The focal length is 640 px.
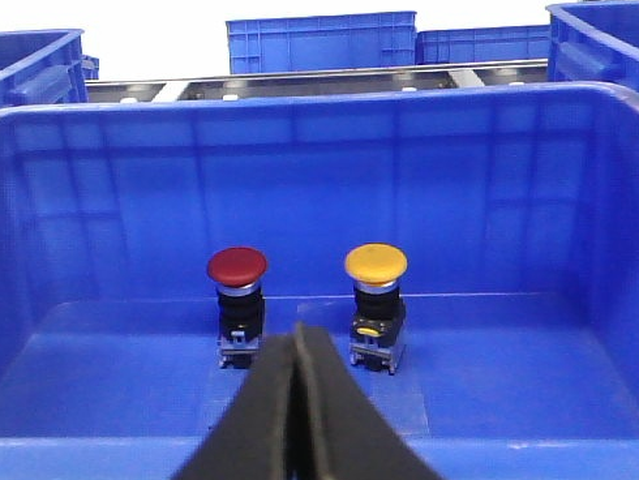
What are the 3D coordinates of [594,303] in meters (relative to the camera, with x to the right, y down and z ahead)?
(0.186, 0.042, 0.455)

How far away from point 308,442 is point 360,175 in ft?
1.227

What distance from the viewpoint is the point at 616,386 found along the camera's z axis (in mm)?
413

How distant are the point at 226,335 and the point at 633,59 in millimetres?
377

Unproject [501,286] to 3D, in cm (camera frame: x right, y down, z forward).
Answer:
(13.7, 3.4, 49.8)

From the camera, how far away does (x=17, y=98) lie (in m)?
0.561

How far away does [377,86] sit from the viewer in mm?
1117

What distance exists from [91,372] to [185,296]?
96mm

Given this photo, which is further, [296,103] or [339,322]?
[339,322]

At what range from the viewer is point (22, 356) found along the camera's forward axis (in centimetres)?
45.0

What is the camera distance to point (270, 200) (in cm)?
46.4

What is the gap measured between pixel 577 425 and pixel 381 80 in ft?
2.696

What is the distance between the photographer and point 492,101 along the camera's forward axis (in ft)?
1.415

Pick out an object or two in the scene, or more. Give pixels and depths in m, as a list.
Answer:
- box (300,101): 0.433 m
- yellow button (376,261): 0.402 m
- red button (236,268): 0.407 m

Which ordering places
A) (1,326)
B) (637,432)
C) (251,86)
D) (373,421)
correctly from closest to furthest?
1. (373,421)
2. (637,432)
3. (1,326)
4. (251,86)

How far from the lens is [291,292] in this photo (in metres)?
0.502

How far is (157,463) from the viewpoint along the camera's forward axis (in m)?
0.163

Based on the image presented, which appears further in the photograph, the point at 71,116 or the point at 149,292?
the point at 149,292
